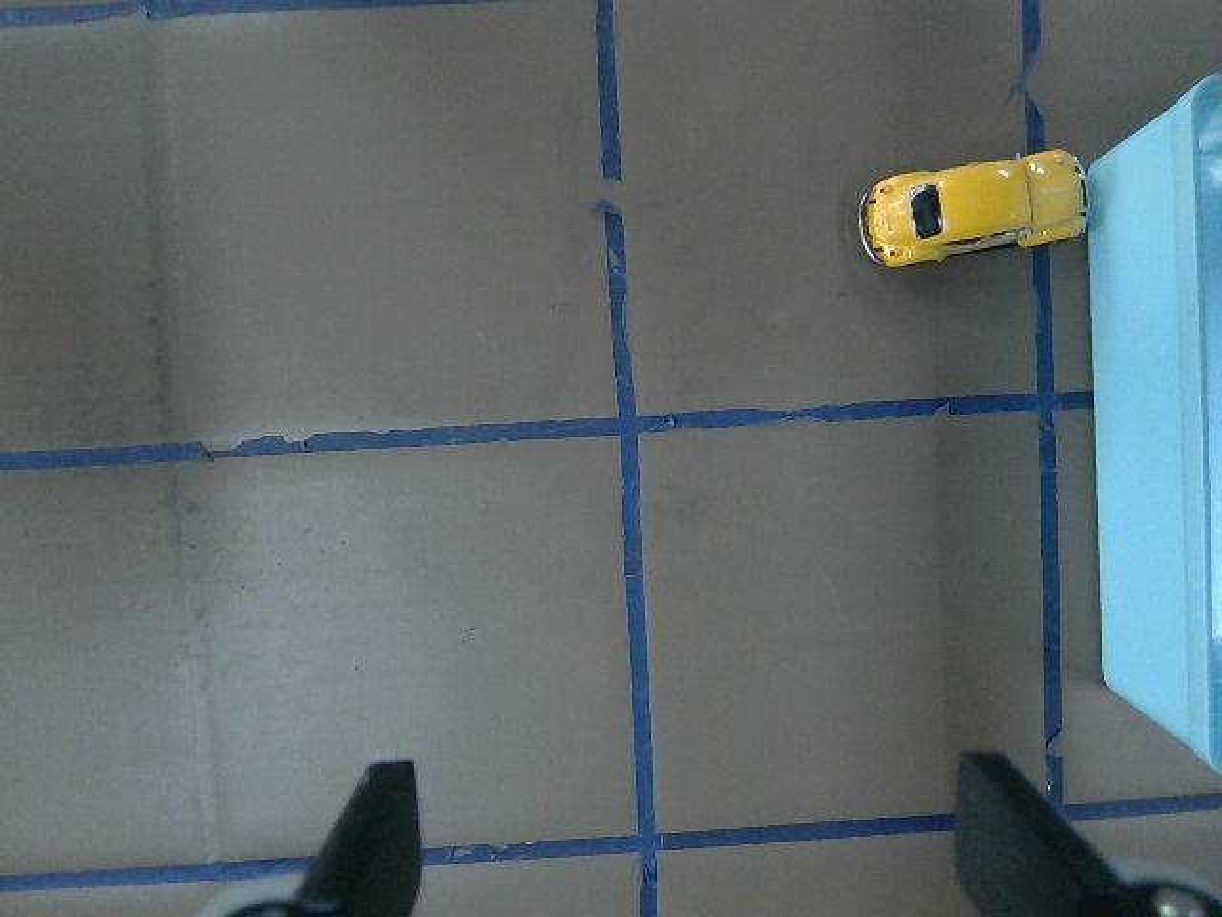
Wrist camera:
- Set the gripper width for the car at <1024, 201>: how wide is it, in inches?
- Something like 1.7 in.
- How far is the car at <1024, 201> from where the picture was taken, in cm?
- Its depth is about 45.3 cm.
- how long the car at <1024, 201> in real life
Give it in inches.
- My estimate is 4.6 in.
